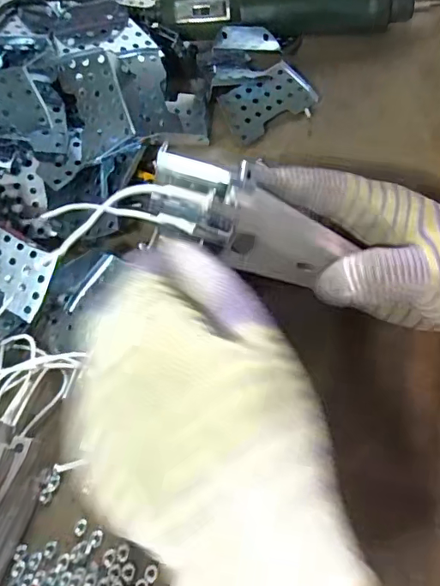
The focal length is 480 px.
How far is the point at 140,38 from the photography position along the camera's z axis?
13.81 inches

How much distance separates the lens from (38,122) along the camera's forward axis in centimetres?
34.6

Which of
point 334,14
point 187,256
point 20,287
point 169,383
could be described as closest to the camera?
point 169,383

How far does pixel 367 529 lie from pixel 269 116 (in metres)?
0.277

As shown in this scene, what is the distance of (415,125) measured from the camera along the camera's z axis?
0.340 meters

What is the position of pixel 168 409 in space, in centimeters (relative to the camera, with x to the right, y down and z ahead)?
(-1.5, 3.5, 16.3)

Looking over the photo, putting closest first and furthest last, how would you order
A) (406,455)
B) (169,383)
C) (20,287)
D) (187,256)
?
(169,383)
(187,256)
(406,455)
(20,287)

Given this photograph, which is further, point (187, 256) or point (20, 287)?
point (20, 287)

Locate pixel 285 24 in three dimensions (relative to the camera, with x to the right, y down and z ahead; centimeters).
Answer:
(5.4, -22.4, 37.0)

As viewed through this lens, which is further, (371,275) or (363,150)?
(363,150)

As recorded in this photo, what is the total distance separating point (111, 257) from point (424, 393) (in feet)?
0.680

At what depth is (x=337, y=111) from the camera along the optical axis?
1.178ft

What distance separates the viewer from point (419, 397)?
272 mm

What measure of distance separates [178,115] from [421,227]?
211 millimetres

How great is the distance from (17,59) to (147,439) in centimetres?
32.6

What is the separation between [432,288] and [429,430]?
96mm

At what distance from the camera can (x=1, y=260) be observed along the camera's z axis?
327 mm

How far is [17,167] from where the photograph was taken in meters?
0.358

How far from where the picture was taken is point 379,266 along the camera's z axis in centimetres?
21.1

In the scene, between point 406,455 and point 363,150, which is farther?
point 363,150

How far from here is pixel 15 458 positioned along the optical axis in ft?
0.928

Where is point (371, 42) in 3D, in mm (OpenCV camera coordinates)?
(130, -216, 375)

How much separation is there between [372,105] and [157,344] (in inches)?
11.27
